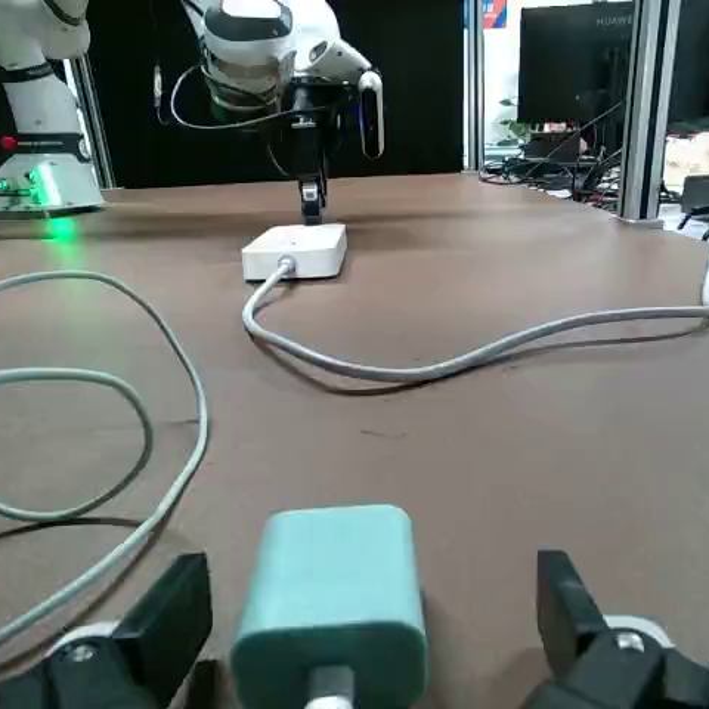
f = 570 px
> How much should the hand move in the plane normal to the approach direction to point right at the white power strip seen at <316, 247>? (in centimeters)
7.7 left, 11.1 up
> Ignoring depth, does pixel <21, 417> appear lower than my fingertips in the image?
no
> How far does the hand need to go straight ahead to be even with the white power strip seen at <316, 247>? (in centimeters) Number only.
38.1
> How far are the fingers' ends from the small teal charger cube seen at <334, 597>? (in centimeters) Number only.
3.0
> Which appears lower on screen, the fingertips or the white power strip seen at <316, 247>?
the fingertips
